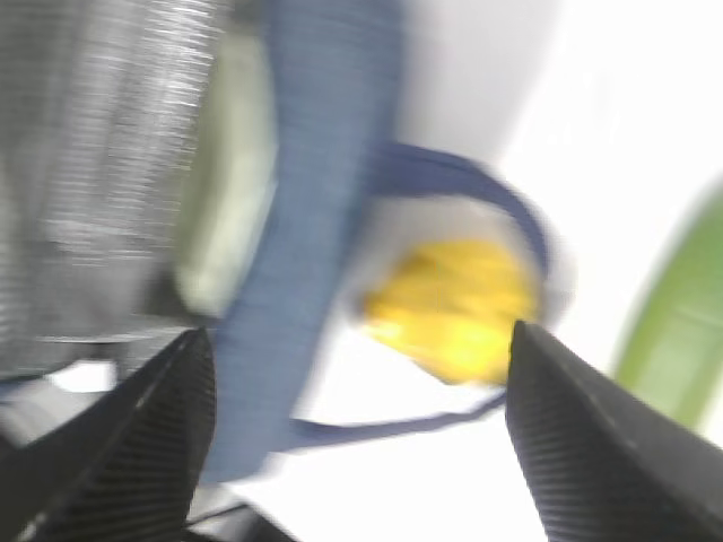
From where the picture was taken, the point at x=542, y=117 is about 11 in away.
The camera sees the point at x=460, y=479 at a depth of 13 in.
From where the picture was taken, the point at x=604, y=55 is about 10 in away.
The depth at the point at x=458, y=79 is 12 in.
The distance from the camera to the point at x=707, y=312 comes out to 10 in.
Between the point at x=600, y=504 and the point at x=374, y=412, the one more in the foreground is the point at x=600, y=504.
